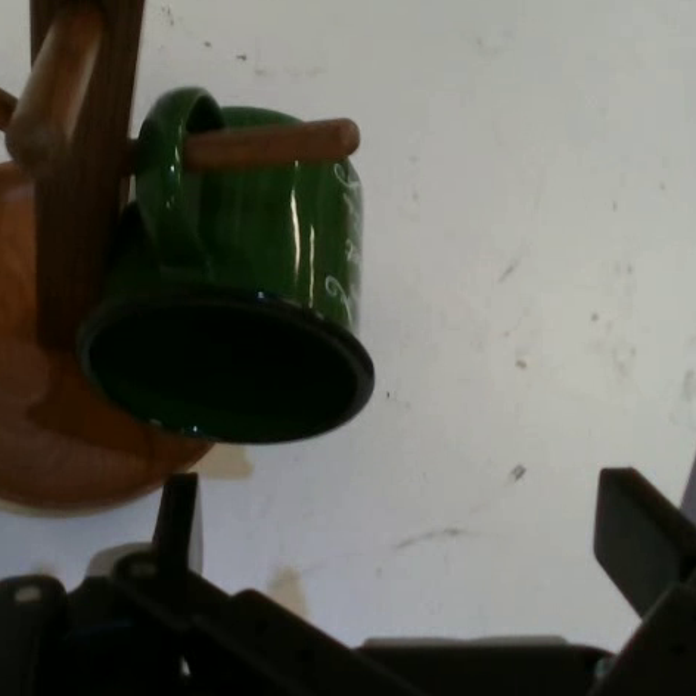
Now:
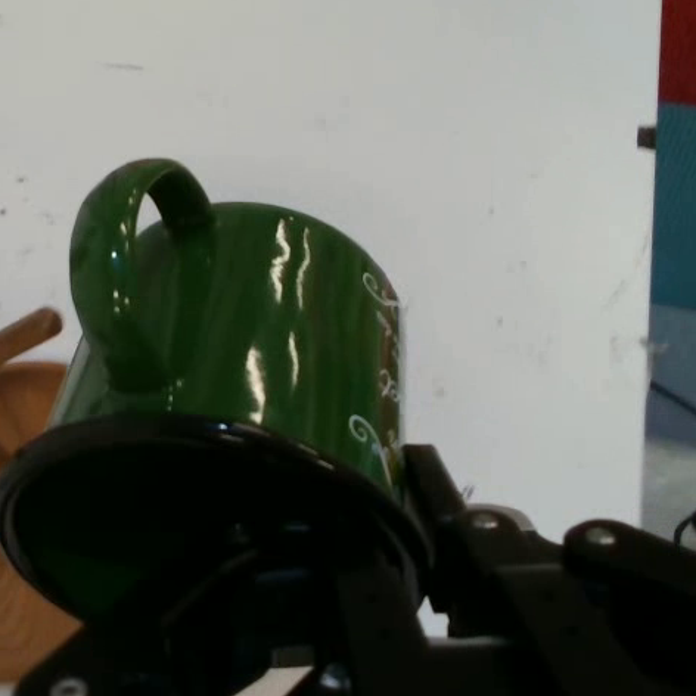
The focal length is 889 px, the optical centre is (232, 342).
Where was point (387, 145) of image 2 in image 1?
[533, 98]
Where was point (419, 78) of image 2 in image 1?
[581, 45]
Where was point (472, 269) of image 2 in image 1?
[582, 256]
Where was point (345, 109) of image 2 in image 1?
[502, 44]
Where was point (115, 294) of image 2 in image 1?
moved
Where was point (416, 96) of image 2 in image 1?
[574, 61]
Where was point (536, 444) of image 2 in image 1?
[596, 447]
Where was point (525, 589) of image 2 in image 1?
on the gripper
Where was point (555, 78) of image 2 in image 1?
out of view
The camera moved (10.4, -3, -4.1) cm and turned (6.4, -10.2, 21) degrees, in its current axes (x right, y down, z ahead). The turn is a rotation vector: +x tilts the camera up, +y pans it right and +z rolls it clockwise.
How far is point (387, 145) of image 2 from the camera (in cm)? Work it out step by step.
Same point in image 1: (533, 98)
Lens distortion: small
With the camera's turn undone = (533, 98) rotated by (-6.4, 10.2, -21) degrees = (609, 64)
Parallax in x = 609 - 387 = 222 px
Pixels from centre = 609 - 232 = 377 px
Depth = (focal length * move right - pixels from centre * move ahead) / parallax = (889 * 10.4 - 377 * (-4.1)) / 222 = (9245.6 - (-1545.7)) / 222 = 10791.3 / 222 = 48.6 cm
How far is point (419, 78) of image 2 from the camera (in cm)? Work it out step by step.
Same point in image 1: (581, 45)
Lens distortion: small
With the camera's turn undone = (581, 45) rotated by (-6.4, 10.2, -21) degrees = (635, -5)
Parallax in x = 635 - 419 = 216 px
Pixels from centre = 635 - 232 = 403 px
Depth = (focal length * move right - pixels from centre * move ahead) / parallax = (889 * 10.4 - 403 * (-4.1)) / 216 = (9245.6 - (-1652.3)) / 216 = 10897.9 / 216 = 50.5 cm
